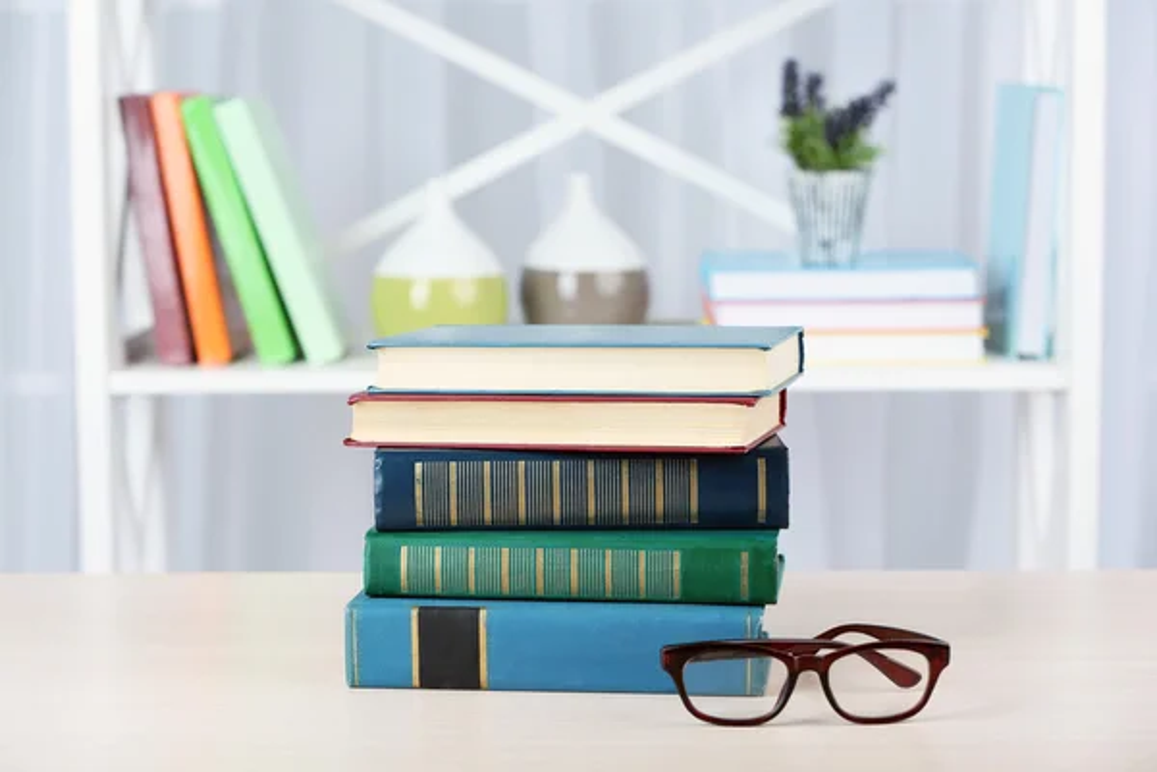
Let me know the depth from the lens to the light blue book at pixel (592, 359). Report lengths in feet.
around 4.1 ft
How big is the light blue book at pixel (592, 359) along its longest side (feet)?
around 0.6 ft
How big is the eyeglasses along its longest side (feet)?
around 0.4 ft
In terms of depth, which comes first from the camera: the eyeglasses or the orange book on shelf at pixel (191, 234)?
the eyeglasses
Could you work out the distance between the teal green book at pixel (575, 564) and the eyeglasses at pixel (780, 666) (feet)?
around 0.4 ft
